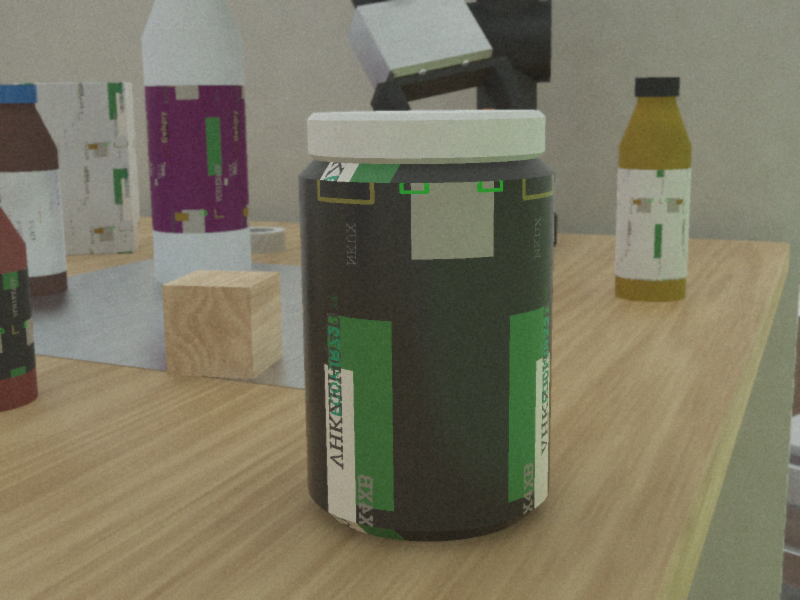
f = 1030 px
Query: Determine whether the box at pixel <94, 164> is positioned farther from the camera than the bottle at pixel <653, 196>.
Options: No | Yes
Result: Yes
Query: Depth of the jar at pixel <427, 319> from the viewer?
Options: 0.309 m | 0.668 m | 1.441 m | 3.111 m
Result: 0.309 m
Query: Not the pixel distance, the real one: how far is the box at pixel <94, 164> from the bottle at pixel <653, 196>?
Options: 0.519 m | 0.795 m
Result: 0.519 m
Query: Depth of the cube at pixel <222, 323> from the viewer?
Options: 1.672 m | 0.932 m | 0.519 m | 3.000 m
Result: 0.519 m
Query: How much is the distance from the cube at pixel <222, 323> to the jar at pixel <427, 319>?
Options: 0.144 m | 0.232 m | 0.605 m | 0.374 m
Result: 0.232 m
